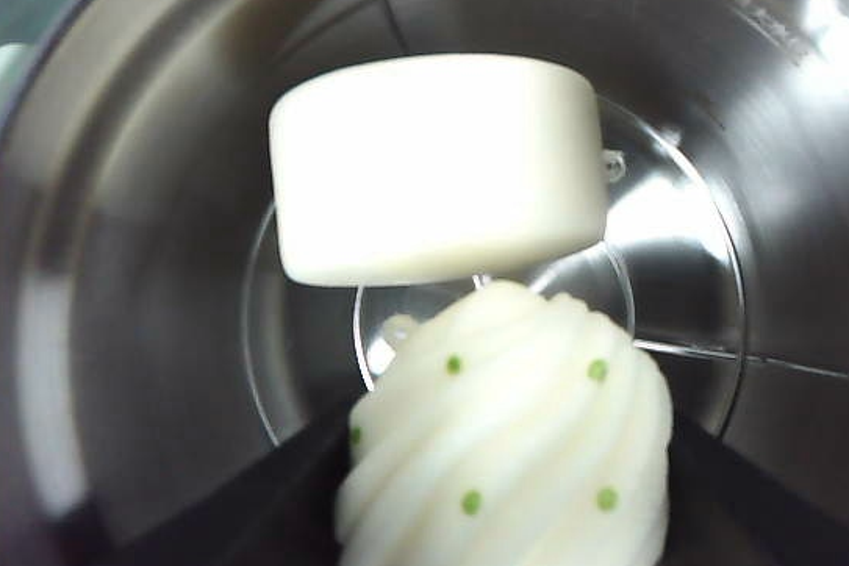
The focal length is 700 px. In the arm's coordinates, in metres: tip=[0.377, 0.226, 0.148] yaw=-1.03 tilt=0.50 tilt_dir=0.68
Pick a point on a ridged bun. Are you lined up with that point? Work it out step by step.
Ridged bun: pixel (508, 477)
Going straight down, the gripper lands at: (502, 418)
Gap right in the image ≈ 0.002 m
Gap up in the image ≈ -0.004 m
Image right, in the arm's axes = (cos(yaw), sin(yaw)) = (cos(-1.03), sin(-1.03)) = (0.515, -0.857)
Image up, in the arm's axes = (-sin(yaw), cos(yaw)) = (0.857, 0.515)
Move = gap right × image right + gap up × image up = 0.002 × (0.515, -0.857) + (-0.004) × (0.857, 0.515) = (-0.002, -0.004) m
Target = tip + move = (0.377, 0.226) + (-0.002, -0.004) = (0.375, 0.222) m
Distance to move = √((-0.002)² + (-0.004)²) = 0.004 m
Lined up (within 0.02 m)? 0.004 < 0.02, so yes
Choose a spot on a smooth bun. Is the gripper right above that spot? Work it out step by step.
Smooth bun: pixel (440, 164)
Going straight down, the gripper lands at: (502, 418)
Gap right in the image ≈ -0.009 m
Gap up in the image ≈ 0.041 m
Image right, in the arm's axes = (cos(yaw), sin(yaw)) = (cos(-1.03), sin(-1.03)) = (0.515, -0.857)
Image up, in the arm's axes = (-sin(yaw), cos(yaw)) = (0.857, 0.515)
Move = gap right × image right + gap up × image up = -0.009 × (0.515, -0.857) + 0.041 × (0.857, 0.515) = (0.031, 0.029) m
Target = tip + move = (0.377, 0.226) + (0.031, 0.029) = (0.408, 0.255) m
Distance to move = √(0.031² + 0.029²) = 0.042 m
Lined up (within 0.02 m)? 0.042 ≥ 0.02, so no
